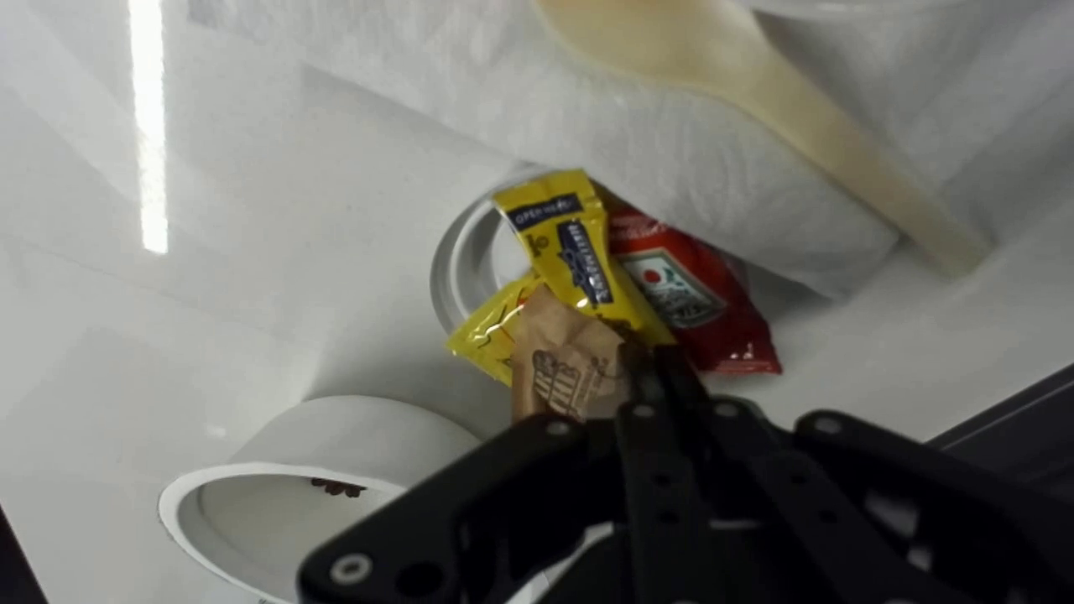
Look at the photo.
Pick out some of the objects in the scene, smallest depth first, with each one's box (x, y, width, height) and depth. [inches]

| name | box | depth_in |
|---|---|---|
| beige plastic spoon | [534, 0, 455, 275] | 5.2 |
| white paper napkin | [190, 0, 884, 296] | 5.5 |
| yellow mustard packet | [493, 169, 182, 177] | 6.3 |
| red ketchup packet | [609, 207, 173, 167] | 6.6 |
| white bowl | [159, 396, 320, 208] | 7.6 |
| yellow mustard packet | [446, 270, 99, 116] | 7.8 |

